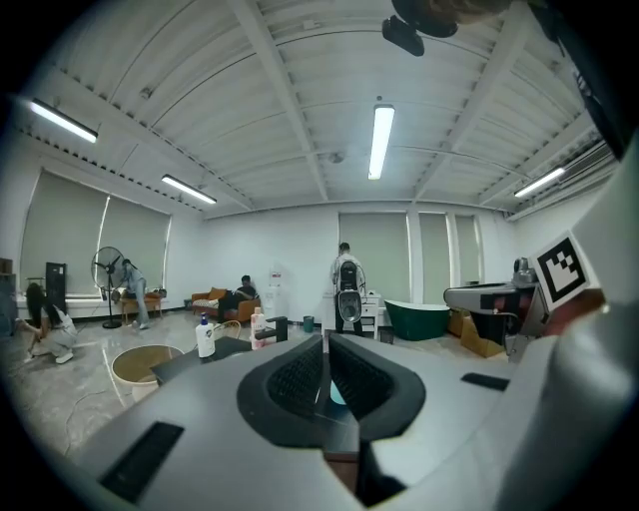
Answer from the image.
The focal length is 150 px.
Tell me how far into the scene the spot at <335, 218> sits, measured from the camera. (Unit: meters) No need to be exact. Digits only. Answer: 3.14
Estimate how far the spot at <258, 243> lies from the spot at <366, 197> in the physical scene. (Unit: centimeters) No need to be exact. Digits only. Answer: 260
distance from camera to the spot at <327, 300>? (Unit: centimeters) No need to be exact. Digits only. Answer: 254
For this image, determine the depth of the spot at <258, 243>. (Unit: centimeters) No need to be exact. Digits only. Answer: 335
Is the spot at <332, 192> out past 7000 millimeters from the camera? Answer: No
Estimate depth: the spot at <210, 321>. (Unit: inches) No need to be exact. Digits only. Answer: 103
